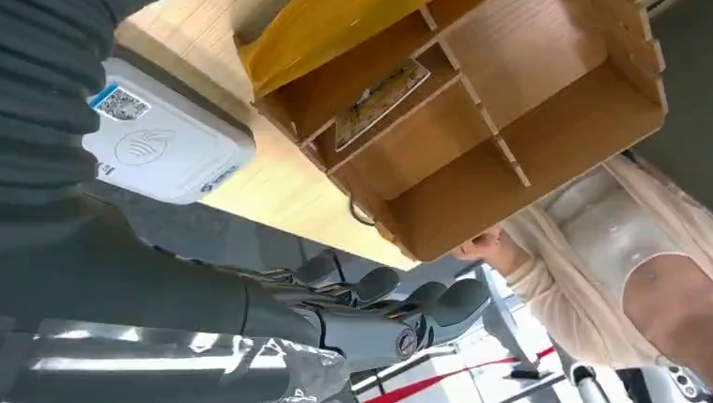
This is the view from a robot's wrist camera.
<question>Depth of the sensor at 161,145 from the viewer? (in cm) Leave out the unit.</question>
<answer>26.7</answer>
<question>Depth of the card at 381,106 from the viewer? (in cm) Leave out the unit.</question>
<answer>18.9</answer>
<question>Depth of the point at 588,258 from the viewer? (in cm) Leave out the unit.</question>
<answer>79.7</answer>
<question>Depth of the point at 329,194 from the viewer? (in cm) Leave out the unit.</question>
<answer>44.7</answer>
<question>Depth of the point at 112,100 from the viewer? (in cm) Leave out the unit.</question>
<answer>22.9</answer>
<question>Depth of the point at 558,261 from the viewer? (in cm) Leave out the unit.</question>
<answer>83.8</answer>
